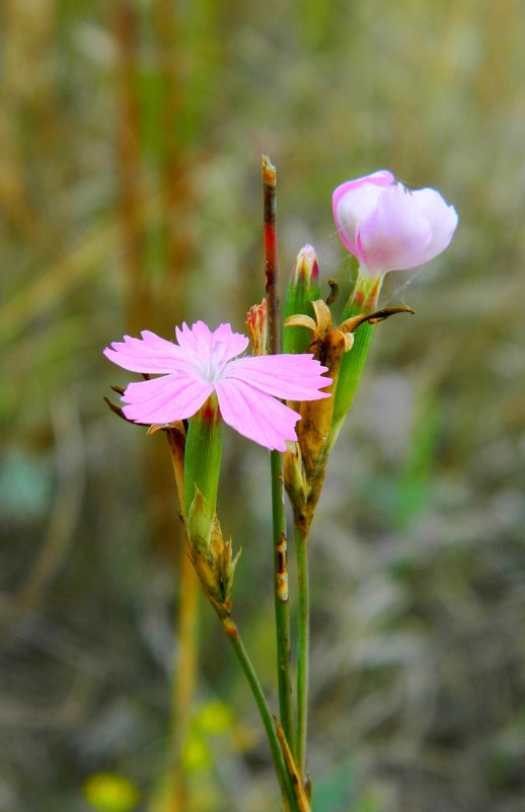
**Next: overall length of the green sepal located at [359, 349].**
I make the green sepal located at [359, 349] about 1.9 centimeters.

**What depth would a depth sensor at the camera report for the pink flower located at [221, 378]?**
13.2 centimeters.

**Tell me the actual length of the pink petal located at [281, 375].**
My estimate is 1.0 centimeters.

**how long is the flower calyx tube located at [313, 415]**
Around 2.5 centimeters, longest side.

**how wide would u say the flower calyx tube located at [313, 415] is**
The flower calyx tube located at [313, 415]: about 0.5 centimeters.

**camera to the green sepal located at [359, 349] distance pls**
Around 14.3 centimeters.

